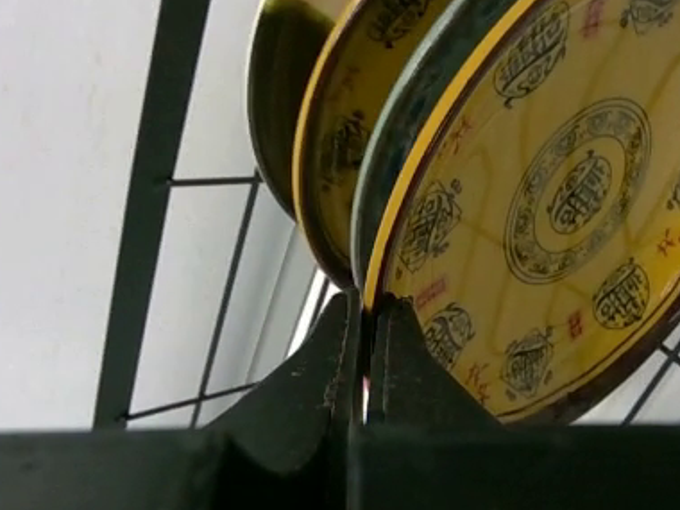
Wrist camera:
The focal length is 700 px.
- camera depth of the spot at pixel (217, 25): 37.4 cm.
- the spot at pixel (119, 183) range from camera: 40.7 cm.
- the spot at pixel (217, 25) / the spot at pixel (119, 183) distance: 10.5 cm.
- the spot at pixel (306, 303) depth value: 44.5 cm.
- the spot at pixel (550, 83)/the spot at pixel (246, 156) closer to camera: The spot at pixel (550, 83).
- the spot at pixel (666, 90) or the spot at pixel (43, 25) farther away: The spot at pixel (43, 25).
